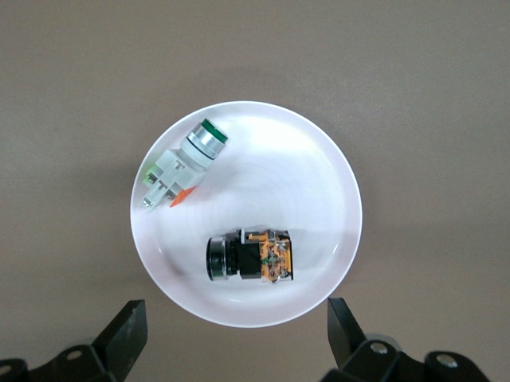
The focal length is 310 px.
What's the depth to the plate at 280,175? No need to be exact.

0.25 m

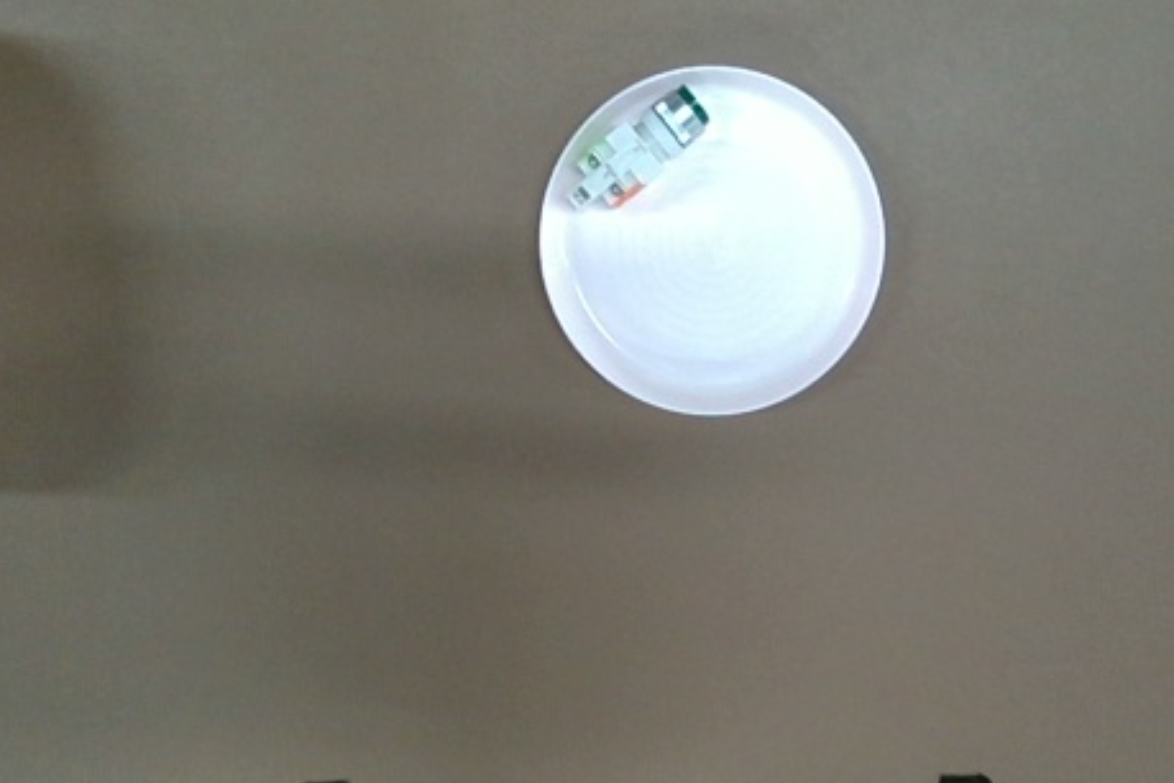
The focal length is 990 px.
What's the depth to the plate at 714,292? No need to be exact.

0.55 m

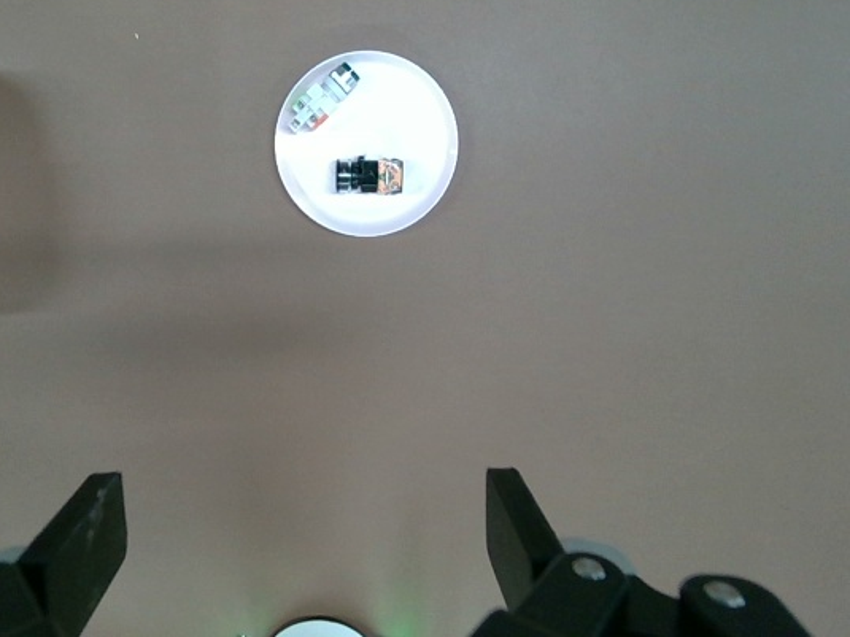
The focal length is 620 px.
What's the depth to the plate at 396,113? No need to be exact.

0.63 m

